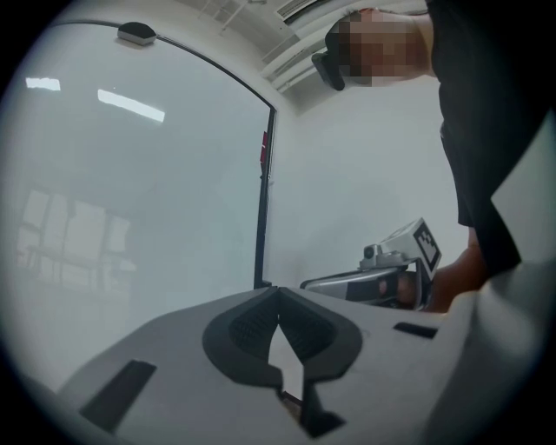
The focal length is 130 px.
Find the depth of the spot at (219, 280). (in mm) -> 211 millimeters
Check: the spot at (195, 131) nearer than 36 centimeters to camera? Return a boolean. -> True
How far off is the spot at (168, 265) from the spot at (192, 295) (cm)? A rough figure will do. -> 6 centimeters
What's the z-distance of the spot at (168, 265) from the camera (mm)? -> 158 millimeters
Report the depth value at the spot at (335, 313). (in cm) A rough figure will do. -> 6 centimeters
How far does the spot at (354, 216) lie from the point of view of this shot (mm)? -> 661 millimeters
